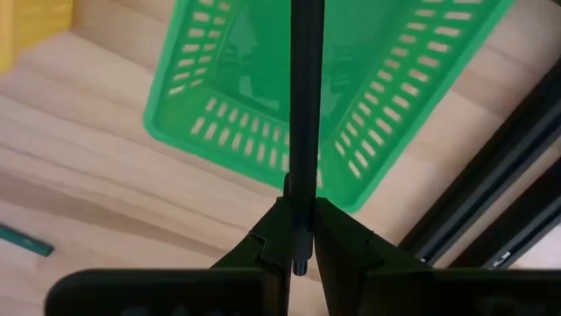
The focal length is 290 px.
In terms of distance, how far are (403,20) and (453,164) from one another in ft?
0.35

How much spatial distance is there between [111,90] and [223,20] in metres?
0.09

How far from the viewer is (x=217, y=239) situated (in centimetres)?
23.1

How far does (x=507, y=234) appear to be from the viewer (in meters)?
0.22

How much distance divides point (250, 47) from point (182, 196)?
0.12 m

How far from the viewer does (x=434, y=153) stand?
19.9cm

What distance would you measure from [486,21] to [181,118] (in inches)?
5.49

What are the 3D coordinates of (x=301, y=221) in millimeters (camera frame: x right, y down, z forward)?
(9, 23, 104)

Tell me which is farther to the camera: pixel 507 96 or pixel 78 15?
pixel 507 96

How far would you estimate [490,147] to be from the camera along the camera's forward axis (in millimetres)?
191

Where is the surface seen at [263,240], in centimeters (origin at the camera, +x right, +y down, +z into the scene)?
(-0.4, 2.0, 7.0)

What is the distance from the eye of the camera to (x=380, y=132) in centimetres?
15.0

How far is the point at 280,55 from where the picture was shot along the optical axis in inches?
6.61

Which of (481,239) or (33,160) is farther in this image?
(481,239)

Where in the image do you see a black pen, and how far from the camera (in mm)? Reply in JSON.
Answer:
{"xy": [305, 114], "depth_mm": 91}

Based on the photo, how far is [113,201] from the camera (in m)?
0.21

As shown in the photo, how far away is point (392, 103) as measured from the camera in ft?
0.49

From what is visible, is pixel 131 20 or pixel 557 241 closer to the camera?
pixel 131 20
